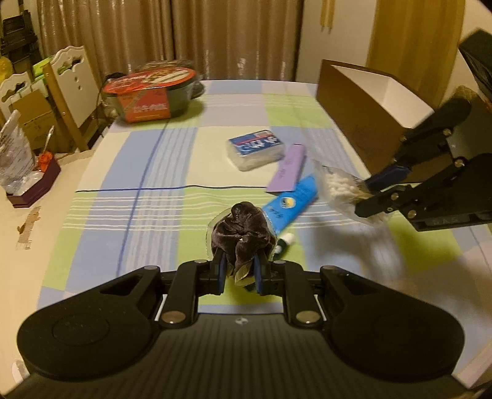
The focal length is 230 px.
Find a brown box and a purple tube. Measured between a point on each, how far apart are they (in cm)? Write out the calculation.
Brown box: pixel (363, 113), depth: about 35.9 cm
Purple tube: pixel (287, 173), depth: about 32.9 cm
Difference in the image plane: about 19.6 cm
Depth difference = 35.9 - 32.9 = 3.0 cm
Total distance = sqrt(difference in the image plane^2 + depth difference^2) = sqrt(19.6^2 + 3.0^2) = 19.8 cm
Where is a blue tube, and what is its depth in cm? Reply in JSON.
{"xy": [292, 203], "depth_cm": 29.6}
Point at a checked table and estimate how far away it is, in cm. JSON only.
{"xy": [160, 172], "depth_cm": 35.0}
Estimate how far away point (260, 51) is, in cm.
129.0
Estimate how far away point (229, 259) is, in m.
0.142
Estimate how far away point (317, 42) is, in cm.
97.8
